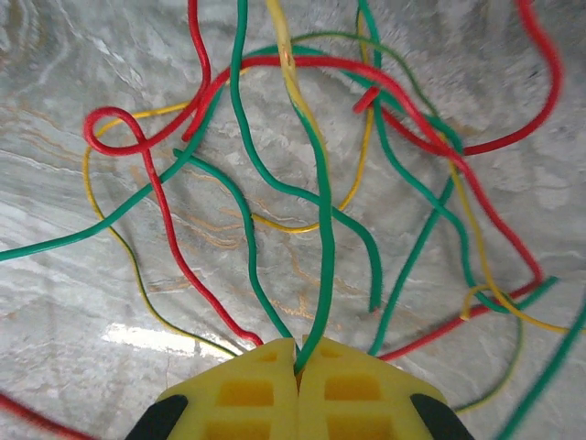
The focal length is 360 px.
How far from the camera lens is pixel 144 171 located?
142 mm

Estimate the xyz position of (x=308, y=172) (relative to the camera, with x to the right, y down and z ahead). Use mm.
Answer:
(5, -18, 137)

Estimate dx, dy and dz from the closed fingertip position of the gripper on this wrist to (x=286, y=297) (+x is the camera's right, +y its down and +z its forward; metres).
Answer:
(-0.004, -0.004, 0.051)

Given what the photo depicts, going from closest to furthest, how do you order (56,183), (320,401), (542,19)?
(320,401), (542,19), (56,183)

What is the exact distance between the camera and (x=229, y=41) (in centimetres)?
13.4

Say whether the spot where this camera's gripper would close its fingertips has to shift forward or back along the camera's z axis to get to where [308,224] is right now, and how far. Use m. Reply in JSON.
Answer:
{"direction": "forward", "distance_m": 0.046}

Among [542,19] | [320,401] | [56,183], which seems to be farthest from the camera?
[56,183]

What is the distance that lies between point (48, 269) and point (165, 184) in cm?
6.4

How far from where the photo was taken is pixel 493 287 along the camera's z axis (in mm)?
134

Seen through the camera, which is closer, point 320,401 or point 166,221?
point 320,401

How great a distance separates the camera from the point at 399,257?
0.138 m

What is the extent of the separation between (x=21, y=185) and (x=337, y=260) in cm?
13.4

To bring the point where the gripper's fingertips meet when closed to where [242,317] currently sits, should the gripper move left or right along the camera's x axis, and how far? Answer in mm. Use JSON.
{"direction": "left", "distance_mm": 22}

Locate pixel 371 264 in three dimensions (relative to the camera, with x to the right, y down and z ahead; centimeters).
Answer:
(3.0, 1.7, 13.9)

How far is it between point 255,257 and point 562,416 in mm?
137

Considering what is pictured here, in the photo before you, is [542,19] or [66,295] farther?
[66,295]

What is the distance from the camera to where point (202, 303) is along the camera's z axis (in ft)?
0.483

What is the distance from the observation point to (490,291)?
137mm

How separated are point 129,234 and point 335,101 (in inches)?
3.85

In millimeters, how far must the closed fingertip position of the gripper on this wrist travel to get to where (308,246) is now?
54

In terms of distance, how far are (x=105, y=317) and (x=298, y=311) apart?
0.082 metres

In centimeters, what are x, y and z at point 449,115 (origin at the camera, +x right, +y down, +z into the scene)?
(5.7, -3.9, 13.1)

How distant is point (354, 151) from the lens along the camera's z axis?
0.443 feet

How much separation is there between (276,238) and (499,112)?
0.095 metres

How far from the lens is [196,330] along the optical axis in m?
0.149

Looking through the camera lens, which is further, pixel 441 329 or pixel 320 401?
pixel 441 329

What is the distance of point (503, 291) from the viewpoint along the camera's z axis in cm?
13.6
